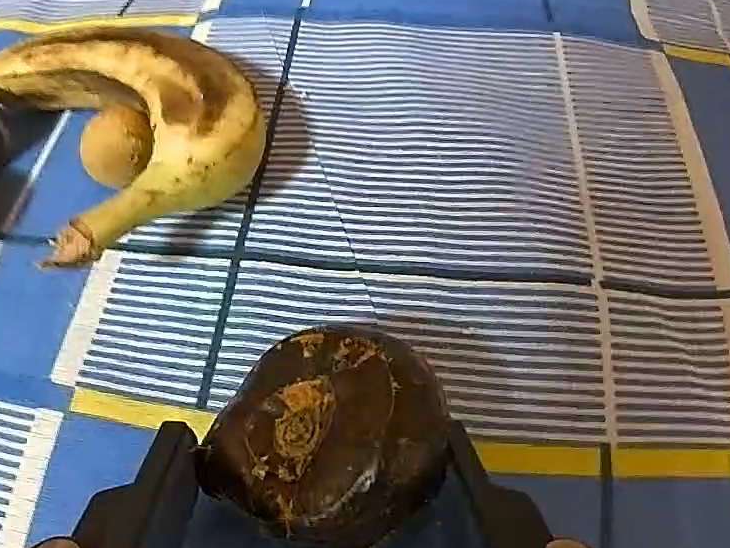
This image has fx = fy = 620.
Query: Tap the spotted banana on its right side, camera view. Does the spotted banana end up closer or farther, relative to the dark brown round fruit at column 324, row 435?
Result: farther
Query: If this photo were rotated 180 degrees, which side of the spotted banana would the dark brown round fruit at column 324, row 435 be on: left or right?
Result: left
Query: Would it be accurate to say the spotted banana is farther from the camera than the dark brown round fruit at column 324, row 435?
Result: yes
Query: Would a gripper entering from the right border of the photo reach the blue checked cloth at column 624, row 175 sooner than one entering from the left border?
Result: yes
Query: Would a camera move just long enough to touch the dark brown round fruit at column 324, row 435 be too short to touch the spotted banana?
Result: yes
